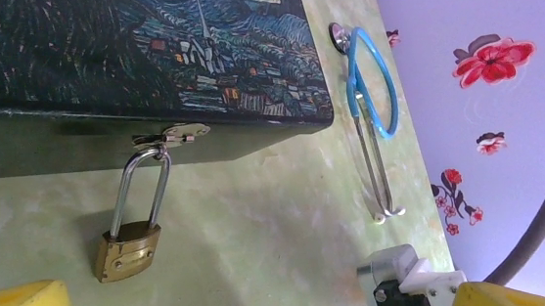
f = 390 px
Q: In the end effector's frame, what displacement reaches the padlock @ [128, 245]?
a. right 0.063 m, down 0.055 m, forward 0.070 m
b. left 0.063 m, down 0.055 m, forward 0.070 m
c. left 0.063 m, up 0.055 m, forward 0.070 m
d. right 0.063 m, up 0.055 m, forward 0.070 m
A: b
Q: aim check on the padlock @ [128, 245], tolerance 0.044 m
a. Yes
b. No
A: b
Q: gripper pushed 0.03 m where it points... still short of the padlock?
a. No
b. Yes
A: b
